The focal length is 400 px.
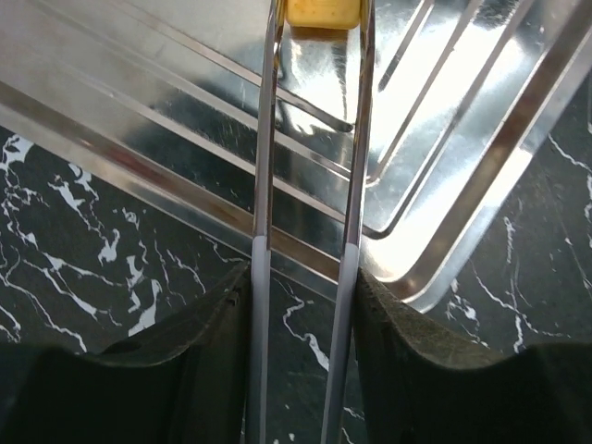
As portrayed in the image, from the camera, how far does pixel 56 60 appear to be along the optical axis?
0.728 ft

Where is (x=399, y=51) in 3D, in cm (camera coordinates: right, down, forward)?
(5.5, -9.0, 21.0)

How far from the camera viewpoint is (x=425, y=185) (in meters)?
0.221

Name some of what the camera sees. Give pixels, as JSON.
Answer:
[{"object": "yellow pastry", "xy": [324, 11]}]

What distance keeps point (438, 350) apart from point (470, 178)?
6.64 inches

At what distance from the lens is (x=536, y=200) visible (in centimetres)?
22.0

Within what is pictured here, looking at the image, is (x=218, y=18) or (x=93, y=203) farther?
(x=93, y=203)

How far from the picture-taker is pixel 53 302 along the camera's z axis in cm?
25.1

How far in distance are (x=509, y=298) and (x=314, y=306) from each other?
4.58 inches

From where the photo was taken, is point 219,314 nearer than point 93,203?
Yes

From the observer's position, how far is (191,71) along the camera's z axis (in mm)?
218

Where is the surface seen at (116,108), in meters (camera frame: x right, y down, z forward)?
(-0.100, -0.063, 0.225)

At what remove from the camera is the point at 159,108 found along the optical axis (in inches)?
8.79

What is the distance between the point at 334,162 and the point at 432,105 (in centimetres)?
6.1

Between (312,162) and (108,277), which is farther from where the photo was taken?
(108,277)

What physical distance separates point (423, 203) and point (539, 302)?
0.094m

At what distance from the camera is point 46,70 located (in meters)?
0.223

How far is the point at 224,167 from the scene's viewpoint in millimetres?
227
